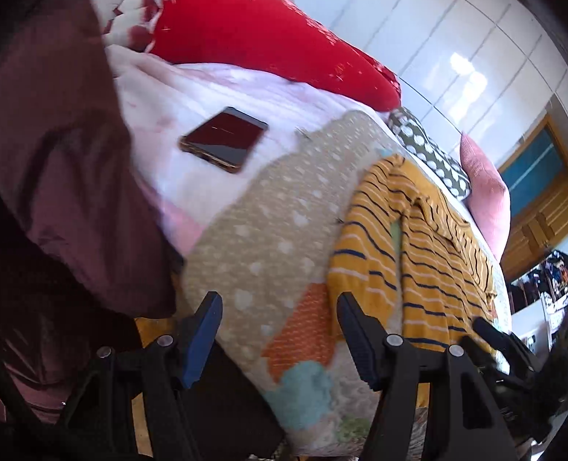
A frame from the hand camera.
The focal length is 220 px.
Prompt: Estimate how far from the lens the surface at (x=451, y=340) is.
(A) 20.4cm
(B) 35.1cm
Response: (A)

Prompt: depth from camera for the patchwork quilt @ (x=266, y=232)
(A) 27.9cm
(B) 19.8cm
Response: (B)

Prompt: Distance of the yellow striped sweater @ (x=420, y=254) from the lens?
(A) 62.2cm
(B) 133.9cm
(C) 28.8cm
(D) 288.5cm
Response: (C)

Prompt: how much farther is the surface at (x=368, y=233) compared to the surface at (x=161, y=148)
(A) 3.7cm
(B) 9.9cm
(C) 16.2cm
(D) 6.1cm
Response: (A)

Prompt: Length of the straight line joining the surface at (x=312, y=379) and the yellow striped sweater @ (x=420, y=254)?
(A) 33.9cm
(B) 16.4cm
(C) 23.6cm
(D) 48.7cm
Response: (C)

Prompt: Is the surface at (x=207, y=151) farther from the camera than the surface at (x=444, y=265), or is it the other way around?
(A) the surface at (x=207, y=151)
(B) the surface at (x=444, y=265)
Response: (B)

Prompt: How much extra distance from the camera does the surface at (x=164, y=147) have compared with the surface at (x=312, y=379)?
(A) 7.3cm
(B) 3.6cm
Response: (B)

